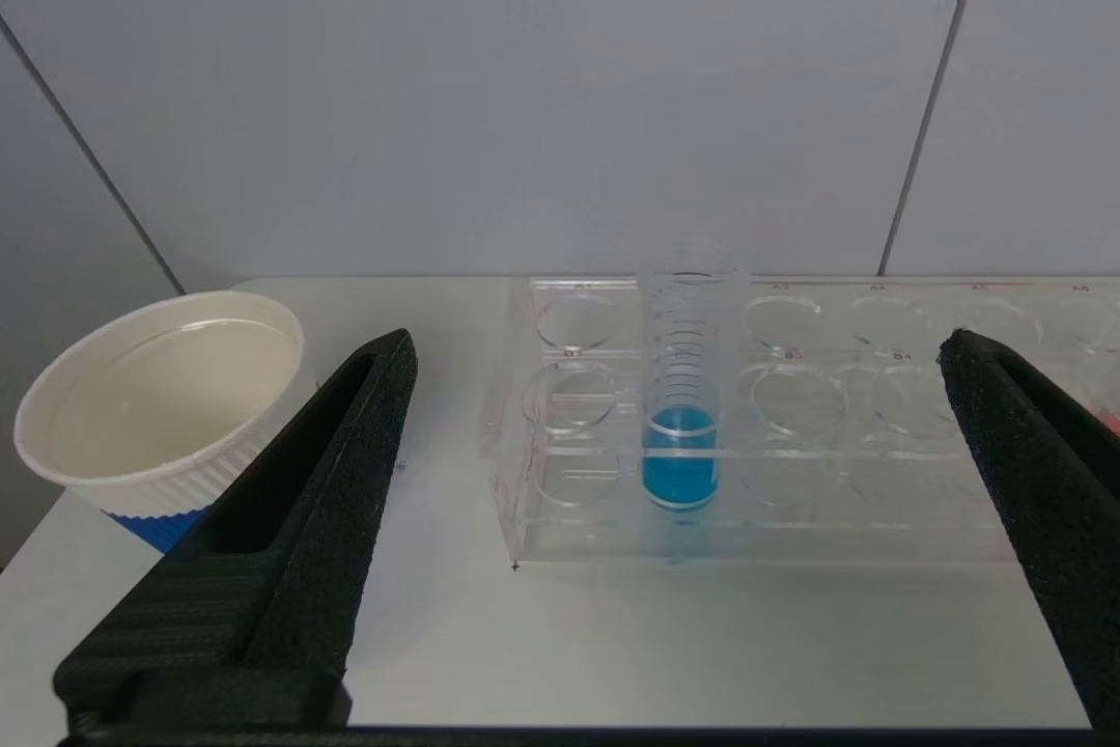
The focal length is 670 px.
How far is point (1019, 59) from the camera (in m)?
0.280
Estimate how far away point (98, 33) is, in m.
0.289
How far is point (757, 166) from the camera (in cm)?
32.0
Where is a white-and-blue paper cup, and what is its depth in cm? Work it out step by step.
Pixel: (159, 415)
Endpoints: (74, 493), (262, 296)
Apparent span = √((262 − 74)² + (493 − 296)²) = 272 px
Physical span ≈ 8.7 cm
Depth = focal length × physical span ÷ apparent span = 670 × 8.7 ÷ 272 = 21.4 cm
